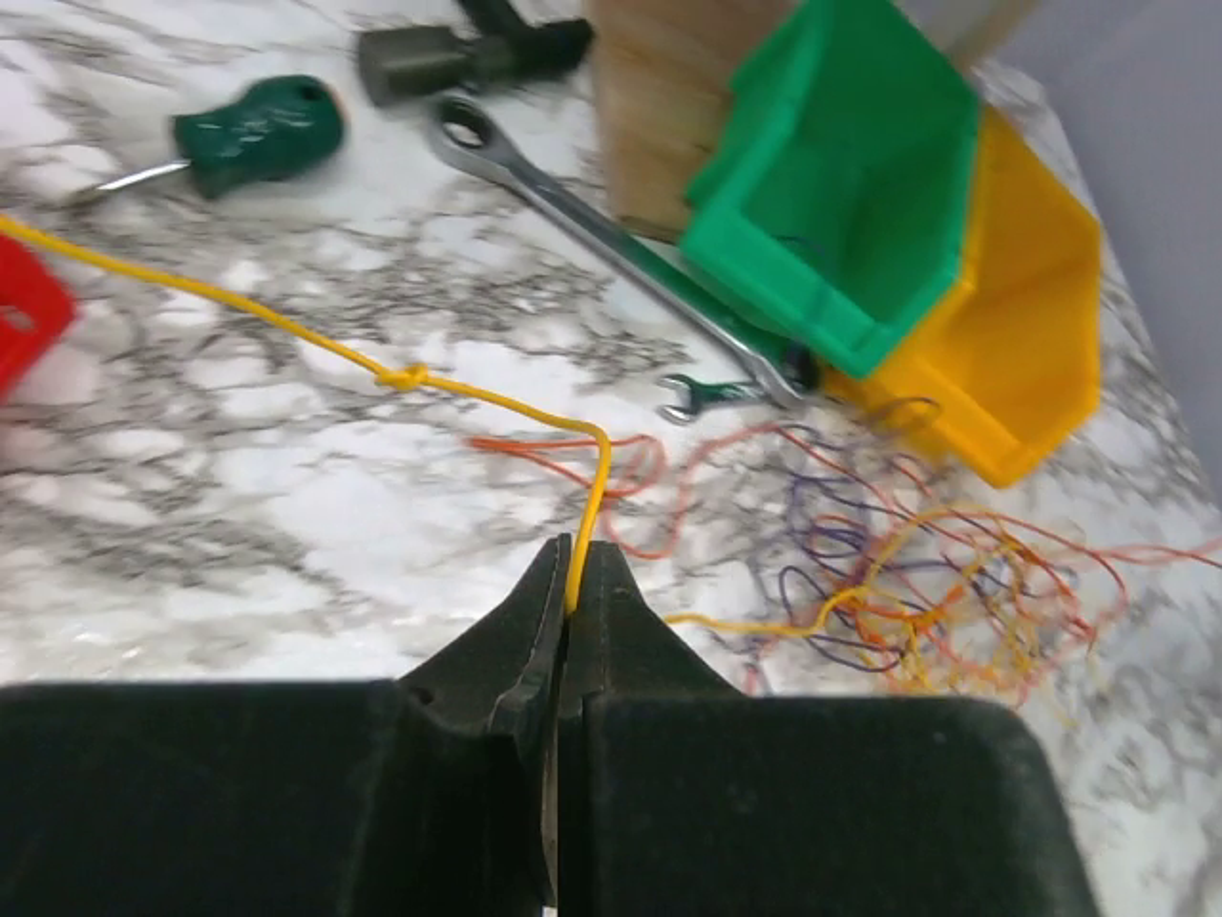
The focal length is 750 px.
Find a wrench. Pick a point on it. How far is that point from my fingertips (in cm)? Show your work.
Where the fingertips would meet: at (584, 562), depth ≈ 14.9 cm
Wrench: at (468, 142), depth ≈ 33.3 cm
Ahead = object depth - fingertip depth = 33.3 - 14.9 = 18.4 cm
Right of the fingertips ≈ -6.0 cm
Down from the fingertips ≈ -16.4 cm
Straight-line distance = √(ahead² + right² + down²) = √(18.4² + (-6.0)² + (-16.4)²) = 25.4 cm
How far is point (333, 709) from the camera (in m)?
0.03
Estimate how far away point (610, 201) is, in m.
0.37
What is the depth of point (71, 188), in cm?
24.9
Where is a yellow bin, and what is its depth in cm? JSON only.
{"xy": [1003, 352], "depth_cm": 46.6}
